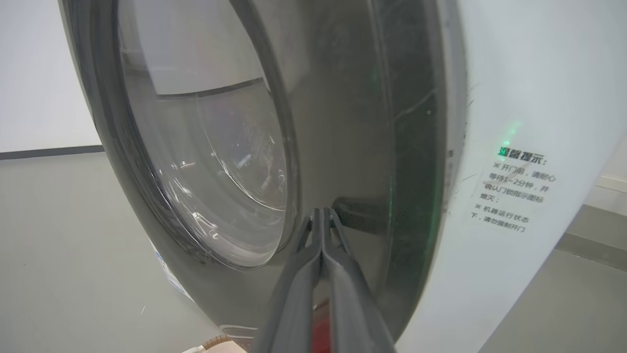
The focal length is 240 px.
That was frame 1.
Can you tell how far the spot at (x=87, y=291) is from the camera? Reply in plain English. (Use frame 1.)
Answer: From where the picture was taken, the spot at (x=87, y=291) is about 0.583m away.
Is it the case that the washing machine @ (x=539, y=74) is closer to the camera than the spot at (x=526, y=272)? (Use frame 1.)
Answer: Yep.
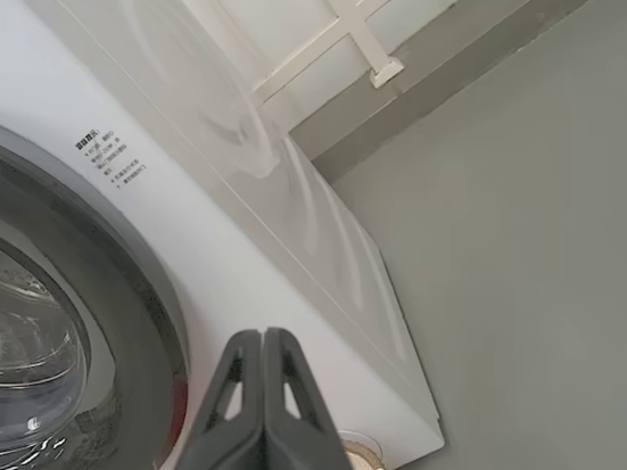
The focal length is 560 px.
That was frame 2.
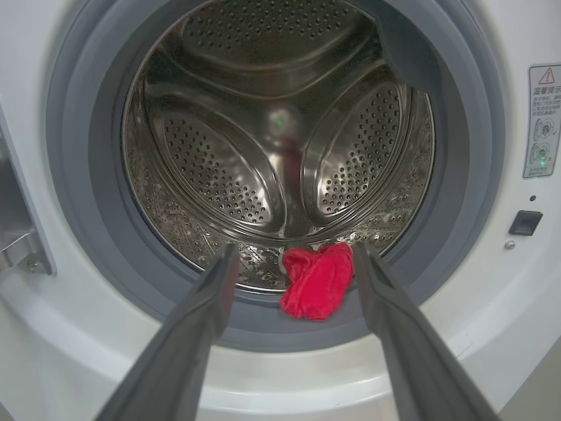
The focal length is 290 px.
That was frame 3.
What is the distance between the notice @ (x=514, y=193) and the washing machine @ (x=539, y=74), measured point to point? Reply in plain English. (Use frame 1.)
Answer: In the real scene, the notice @ (x=514, y=193) and the washing machine @ (x=539, y=74) are separated by 0.060m, point to point.
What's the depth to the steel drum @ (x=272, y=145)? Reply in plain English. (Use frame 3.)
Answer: The distance from the camera to the steel drum @ (x=272, y=145) is 0.561m.
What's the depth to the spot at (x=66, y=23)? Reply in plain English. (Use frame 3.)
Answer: The spot at (x=66, y=23) appears at a camera distance of 0.157m.
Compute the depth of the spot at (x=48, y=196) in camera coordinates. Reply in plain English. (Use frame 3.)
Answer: Looking through the camera, the spot at (x=48, y=196) is about 0.210m away.
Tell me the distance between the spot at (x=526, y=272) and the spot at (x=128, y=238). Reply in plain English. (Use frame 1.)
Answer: Going straight from the spot at (x=526, y=272) to the spot at (x=128, y=238) covers 0.951m.
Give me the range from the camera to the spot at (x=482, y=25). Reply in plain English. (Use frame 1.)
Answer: The camera's distance to the spot at (x=482, y=25) comes out to 0.110m.
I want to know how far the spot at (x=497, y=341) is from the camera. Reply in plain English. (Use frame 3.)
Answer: The camera is separated from the spot at (x=497, y=341) by 0.264m.
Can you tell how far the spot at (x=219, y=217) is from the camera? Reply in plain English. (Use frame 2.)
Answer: Measured from the camera, the spot at (x=219, y=217) is 0.430m away.
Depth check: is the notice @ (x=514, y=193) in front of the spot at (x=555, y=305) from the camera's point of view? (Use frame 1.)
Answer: Yep.
